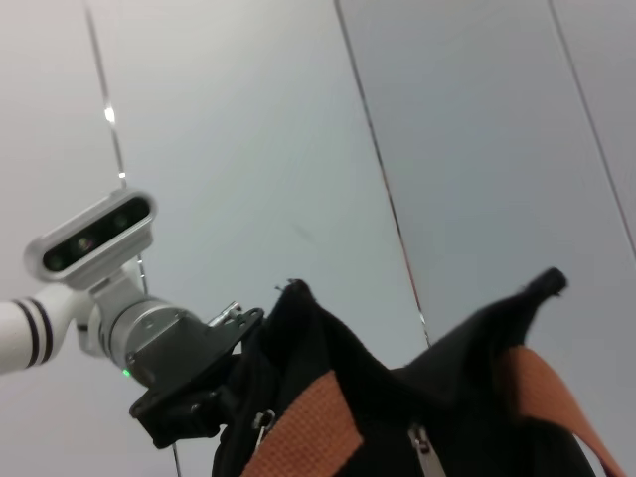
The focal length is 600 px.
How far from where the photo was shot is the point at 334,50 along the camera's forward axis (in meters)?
1.04

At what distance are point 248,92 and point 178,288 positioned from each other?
338 mm

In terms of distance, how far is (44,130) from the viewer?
0.84m

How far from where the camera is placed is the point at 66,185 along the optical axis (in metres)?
0.83

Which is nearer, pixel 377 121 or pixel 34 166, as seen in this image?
pixel 34 166

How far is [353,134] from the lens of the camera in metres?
1.02

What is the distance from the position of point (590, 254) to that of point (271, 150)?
19.66 inches

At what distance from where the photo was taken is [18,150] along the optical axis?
2.679 ft

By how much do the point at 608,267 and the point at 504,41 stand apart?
0.999ft

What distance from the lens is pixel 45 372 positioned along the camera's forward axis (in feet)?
2.52

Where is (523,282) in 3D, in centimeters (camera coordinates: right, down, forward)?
(25.7, 5.6, 78.5)

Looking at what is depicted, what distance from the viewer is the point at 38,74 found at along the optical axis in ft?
2.80

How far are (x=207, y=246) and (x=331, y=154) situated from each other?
264 mm

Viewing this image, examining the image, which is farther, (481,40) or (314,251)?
(314,251)

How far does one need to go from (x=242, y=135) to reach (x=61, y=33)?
29.5 centimetres

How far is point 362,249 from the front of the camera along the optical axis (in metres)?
0.98

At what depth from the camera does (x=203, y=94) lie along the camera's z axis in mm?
942

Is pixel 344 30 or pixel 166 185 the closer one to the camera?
pixel 166 185

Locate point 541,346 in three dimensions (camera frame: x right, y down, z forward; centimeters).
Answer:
(27.4, 13.5, 76.8)

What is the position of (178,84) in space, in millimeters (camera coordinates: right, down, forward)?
(-225, -239, 931)

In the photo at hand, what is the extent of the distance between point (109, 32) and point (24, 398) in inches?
21.05
